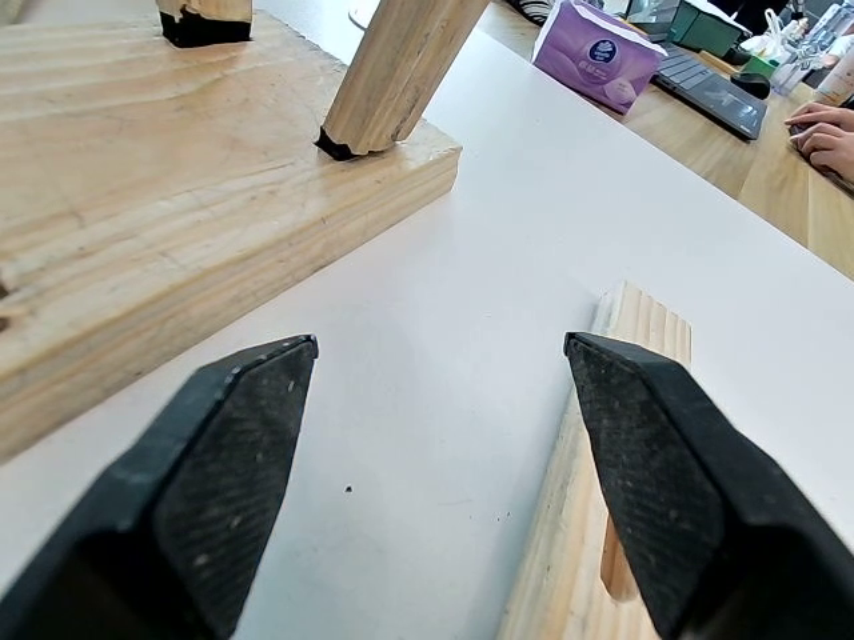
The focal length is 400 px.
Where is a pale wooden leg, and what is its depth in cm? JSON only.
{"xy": [414, 40], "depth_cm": 12.8}
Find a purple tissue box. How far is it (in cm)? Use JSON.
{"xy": [585, 47], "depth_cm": 41.7}
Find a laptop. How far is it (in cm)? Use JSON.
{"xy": [683, 76], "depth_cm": 65.8}
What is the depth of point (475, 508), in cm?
12.0
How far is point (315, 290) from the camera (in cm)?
15.2
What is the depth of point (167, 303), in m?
0.105
